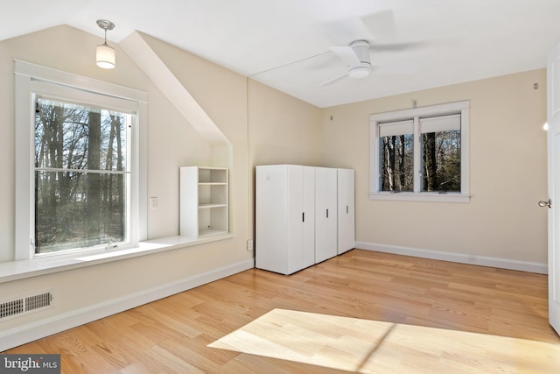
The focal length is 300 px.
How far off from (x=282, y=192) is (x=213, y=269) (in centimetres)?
122

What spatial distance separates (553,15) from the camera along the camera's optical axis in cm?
251

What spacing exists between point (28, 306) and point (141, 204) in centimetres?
121

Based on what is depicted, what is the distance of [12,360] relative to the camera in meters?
1.92

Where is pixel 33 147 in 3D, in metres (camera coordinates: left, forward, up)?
(1.98, 2.41, 0.32)

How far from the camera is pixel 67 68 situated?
258 centimetres

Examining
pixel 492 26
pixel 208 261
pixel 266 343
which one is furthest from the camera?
pixel 208 261

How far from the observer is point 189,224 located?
3375 millimetres

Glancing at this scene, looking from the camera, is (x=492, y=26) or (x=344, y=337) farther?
(x=492, y=26)

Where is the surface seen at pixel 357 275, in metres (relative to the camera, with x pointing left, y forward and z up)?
(-0.95, 3.70, -1.09)

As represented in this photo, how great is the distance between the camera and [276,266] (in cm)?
380

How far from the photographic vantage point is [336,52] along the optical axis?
2.73 m

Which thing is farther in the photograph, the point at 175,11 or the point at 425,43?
the point at 425,43

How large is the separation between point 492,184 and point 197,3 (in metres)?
4.09

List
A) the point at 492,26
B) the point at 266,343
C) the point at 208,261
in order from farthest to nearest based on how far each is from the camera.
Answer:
the point at 208,261, the point at 492,26, the point at 266,343

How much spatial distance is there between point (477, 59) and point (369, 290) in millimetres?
2863

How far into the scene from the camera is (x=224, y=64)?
3555 mm

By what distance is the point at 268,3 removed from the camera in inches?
91.6

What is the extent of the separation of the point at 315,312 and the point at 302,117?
333 cm

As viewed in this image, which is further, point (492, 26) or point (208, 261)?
point (208, 261)

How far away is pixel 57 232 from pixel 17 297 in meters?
0.63

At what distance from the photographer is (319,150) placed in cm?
555

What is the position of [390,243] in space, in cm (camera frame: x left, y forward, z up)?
(-178, 482, -91)
